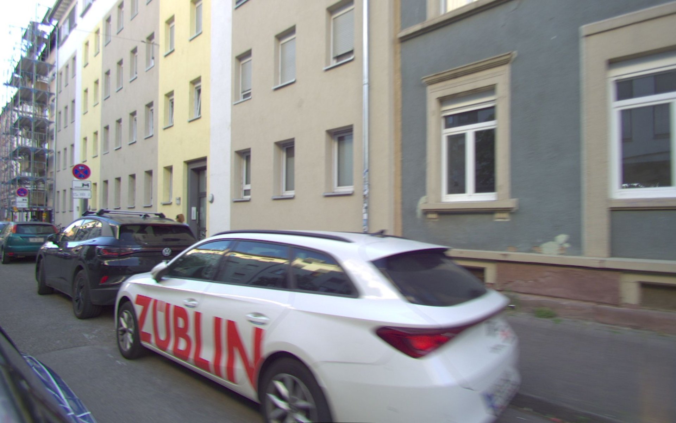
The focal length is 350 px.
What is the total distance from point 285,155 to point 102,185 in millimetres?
13899

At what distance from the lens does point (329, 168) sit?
26.0 feet

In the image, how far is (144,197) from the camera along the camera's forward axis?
572 inches

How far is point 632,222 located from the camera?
4570 millimetres

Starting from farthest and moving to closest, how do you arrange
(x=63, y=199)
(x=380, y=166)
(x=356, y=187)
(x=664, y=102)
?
(x=63, y=199), (x=356, y=187), (x=380, y=166), (x=664, y=102)

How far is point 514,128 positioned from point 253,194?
21.3 feet

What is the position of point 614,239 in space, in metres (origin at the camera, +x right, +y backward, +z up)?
(3.70, -4.61, -0.37)

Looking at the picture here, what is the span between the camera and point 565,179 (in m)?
5.01

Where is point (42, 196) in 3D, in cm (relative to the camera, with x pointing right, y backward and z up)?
(-2265, -2737, 101)

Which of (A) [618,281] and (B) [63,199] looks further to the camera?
(B) [63,199]

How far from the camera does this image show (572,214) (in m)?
4.94

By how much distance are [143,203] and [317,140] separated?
32.9 feet

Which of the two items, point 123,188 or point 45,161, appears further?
point 45,161

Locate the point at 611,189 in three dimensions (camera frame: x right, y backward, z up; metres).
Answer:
(3.70, -4.67, 0.27)

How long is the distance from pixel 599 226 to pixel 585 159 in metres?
0.89

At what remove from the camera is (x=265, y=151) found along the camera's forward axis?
923 cm

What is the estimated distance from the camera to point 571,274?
16.1 feet

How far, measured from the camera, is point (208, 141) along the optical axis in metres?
11.2

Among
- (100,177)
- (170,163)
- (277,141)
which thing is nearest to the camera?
(277,141)

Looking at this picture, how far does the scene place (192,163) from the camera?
12211mm

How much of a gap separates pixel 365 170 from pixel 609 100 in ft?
12.9

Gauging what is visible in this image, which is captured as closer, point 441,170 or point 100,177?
point 441,170

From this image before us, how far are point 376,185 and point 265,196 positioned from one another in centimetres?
348
